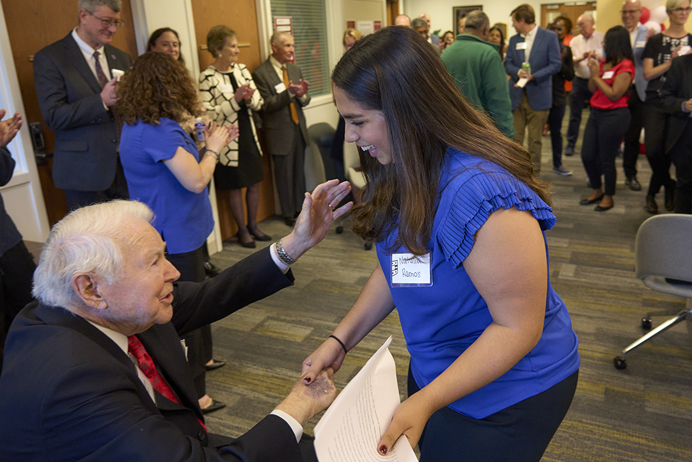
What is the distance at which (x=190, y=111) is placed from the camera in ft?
8.30

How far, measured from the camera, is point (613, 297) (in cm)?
352

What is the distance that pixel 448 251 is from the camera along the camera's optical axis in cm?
104

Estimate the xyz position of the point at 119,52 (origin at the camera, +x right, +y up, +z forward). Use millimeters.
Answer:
(-1365, 1078, 3380)

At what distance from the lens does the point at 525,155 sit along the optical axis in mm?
1141

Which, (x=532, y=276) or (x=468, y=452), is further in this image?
(x=468, y=452)

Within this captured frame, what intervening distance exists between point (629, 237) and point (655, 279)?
191cm

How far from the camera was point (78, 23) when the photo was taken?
3.30 metres

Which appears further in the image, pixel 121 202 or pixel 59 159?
pixel 59 159

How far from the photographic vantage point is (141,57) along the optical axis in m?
2.46

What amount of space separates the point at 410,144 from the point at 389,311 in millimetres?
543

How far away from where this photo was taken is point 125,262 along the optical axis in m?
1.15

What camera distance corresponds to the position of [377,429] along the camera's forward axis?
41.7 inches

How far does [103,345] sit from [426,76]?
813mm

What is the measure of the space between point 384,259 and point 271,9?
14.4ft

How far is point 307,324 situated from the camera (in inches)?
134

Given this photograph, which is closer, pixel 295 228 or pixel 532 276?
pixel 532 276

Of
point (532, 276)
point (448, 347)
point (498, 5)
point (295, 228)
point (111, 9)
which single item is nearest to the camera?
point (532, 276)

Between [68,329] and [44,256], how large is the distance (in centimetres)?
19

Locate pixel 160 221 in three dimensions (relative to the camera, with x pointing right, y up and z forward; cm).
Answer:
(-82, 4, 249)

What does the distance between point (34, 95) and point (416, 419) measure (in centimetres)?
310

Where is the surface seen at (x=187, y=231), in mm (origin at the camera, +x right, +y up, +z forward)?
(-709, -1, 2510)

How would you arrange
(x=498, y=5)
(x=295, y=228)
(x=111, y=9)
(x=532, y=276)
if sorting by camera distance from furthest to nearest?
(x=498, y=5), (x=111, y=9), (x=295, y=228), (x=532, y=276)
